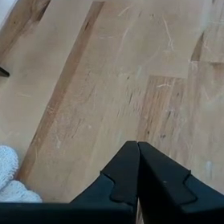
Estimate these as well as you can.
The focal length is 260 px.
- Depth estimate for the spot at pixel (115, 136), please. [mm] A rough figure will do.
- 153 mm.
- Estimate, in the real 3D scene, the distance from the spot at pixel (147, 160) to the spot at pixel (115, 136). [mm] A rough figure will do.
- 70 mm.
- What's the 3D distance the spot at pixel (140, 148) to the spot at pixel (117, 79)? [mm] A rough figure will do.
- 83 mm.
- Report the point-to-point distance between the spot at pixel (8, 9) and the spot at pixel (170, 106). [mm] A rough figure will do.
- 189 mm.
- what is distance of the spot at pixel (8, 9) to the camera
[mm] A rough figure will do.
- 246 mm.
